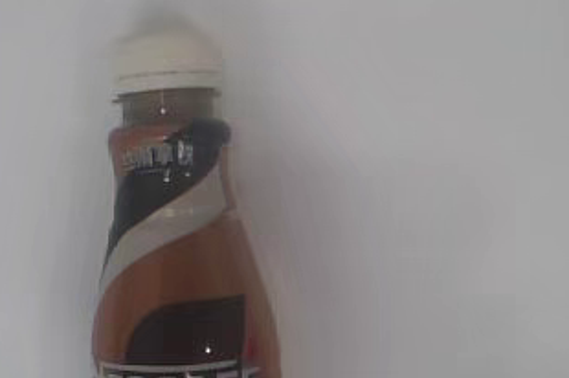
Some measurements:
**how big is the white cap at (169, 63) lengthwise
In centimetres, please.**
3cm

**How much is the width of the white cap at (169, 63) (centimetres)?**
2cm

